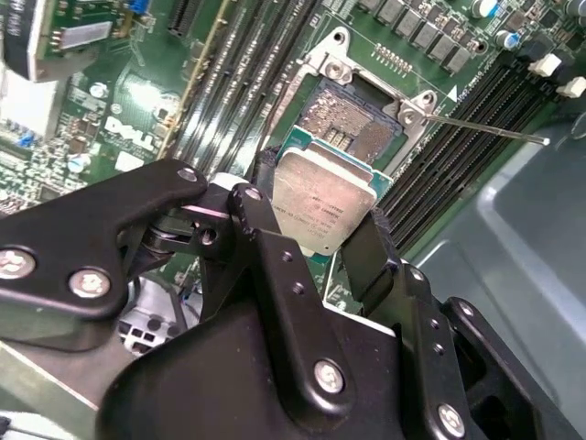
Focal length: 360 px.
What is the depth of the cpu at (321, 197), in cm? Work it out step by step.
Physical size ≈ 4.3 cm
Opposite edges: (274, 171), (361, 220)
Size in pixels = √((361 − 274)² + (220 − 171)²) = 100 px
Depth = focal length × physical size ÷ size in pixels = 360 × 4.3 ÷ 100 = 15.5 cm
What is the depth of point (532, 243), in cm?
17.4
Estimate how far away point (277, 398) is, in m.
0.062
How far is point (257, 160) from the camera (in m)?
0.143
